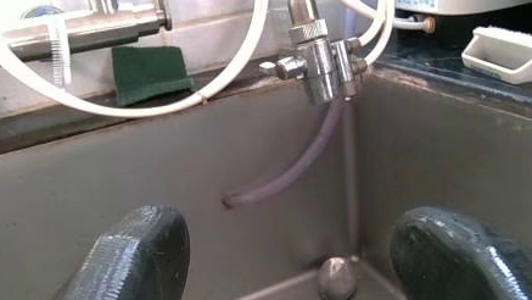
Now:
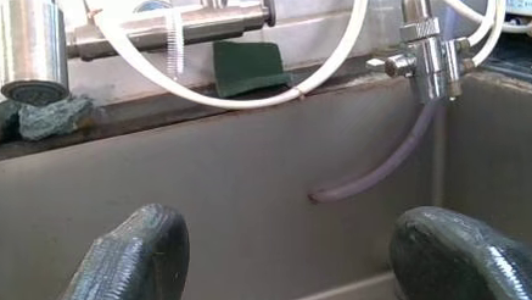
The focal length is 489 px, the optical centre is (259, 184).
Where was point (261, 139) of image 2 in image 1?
[165, 147]
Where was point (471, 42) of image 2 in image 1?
[362, 41]
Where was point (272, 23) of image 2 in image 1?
[168, 27]
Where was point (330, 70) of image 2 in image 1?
[233, 72]
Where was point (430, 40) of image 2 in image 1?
[318, 42]
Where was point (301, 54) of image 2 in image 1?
[205, 57]
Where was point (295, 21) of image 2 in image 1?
[197, 23]
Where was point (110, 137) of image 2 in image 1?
out of view
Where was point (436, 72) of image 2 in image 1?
[327, 73]
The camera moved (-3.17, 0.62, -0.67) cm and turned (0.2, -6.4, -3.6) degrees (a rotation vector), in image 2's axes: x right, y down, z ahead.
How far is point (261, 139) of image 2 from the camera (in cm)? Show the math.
Same point in image 1: (165, 147)
Lens distortion: small
With the camera's turn undone = (165, 147) rotated by (-0.2, 6.4, 3.6) degrees = (223, 145)
Disparity in x = 223 − 261 = -38 px
Pixels from centre = 223 − 259 = -36 px
Depth = (focal length × move right − pixels from centre × move ahead) / disparity = (489 × (-3.17) − (-36) × (-0.67)) / (-38) = (-1550.13 − 24.12) / (-38) = -1574.25 / (-38) = 41.4 cm
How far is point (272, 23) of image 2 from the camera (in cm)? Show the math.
Same point in image 1: (168, 27)
Lens distortion: small
With the camera's turn undone = (168, 27) rotated by (-0.2, 6.4, 3.6) degrees = (233, 27)
Disparity in x = 233 − 272 = -39 px
Pixels from centre = 233 − 259 = -26 px
Depth = (focal length × move right − pixels from centre × move ahead) / disparity = (489 × (-3.17) − (-26) × (-0.67)) / (-39) = (-1550.13 − 17.42) / (-39) = -1567.55 / (-39) = 40.2 cm
